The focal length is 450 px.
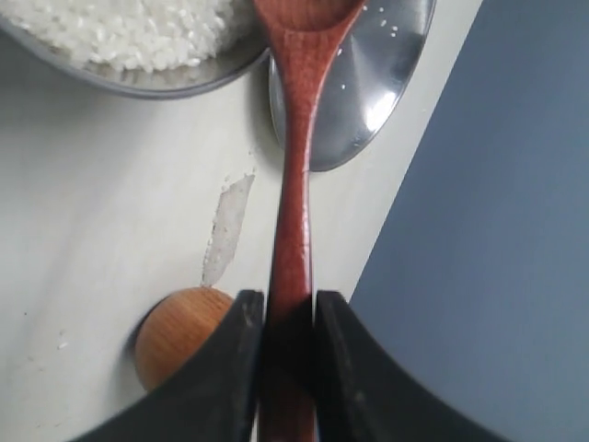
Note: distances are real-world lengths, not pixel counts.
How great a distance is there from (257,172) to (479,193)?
363mm

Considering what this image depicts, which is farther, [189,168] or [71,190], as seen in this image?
[189,168]

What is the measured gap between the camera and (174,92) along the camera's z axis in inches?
5.33

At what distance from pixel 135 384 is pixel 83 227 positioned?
14.8 centimetres

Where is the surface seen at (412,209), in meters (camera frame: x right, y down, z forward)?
(0.162, 0.010, 0.614)

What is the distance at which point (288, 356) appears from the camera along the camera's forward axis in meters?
0.10

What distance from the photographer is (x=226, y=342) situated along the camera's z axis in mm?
88

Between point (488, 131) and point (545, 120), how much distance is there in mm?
60

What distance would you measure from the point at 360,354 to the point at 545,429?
2.035 ft

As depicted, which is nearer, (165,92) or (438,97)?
(165,92)

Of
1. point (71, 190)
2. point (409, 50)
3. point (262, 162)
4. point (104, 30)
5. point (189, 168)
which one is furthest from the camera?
point (409, 50)

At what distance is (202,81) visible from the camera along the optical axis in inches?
5.66

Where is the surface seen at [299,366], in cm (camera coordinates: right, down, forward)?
(0.1, 3.6, 10.0)

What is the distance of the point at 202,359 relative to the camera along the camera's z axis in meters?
0.08

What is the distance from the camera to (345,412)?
69 millimetres

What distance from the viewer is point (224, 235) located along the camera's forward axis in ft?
1.01

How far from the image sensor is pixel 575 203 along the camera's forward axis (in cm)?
51.1
